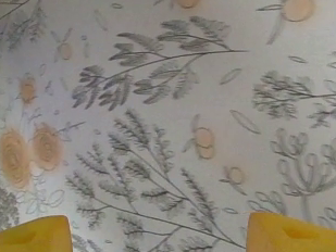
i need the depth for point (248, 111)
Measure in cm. 16.6 centimeters.
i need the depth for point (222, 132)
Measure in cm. 17.6 centimeters.
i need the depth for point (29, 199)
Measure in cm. 28.5 centimeters.
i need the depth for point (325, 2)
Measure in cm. 13.9 centimeters.
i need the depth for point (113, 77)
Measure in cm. 21.2 centimeters.
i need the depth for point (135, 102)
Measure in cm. 20.5 centimeters.
